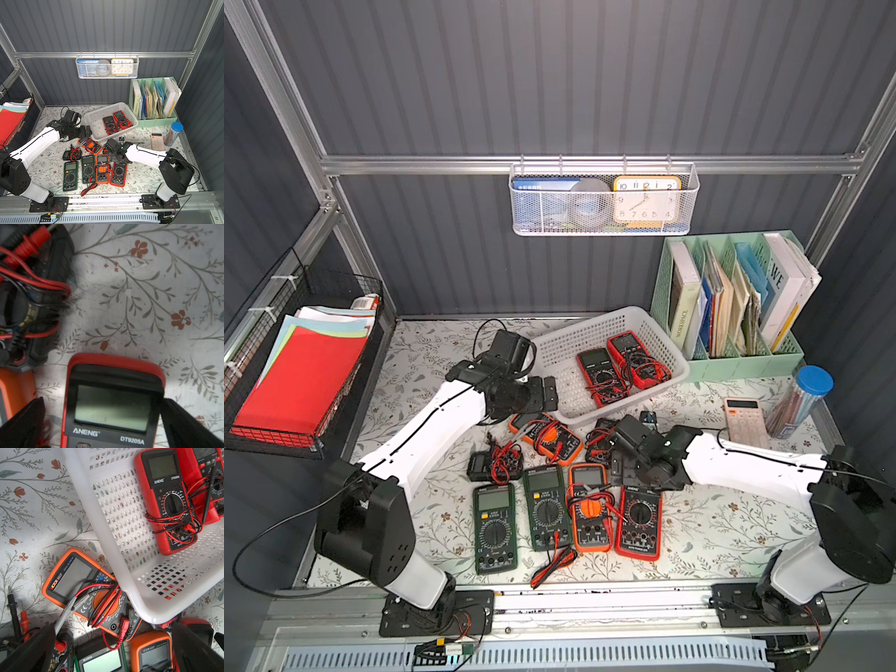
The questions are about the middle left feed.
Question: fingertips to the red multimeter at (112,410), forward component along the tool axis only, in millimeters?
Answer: 6

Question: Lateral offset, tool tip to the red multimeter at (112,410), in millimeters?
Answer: right 6

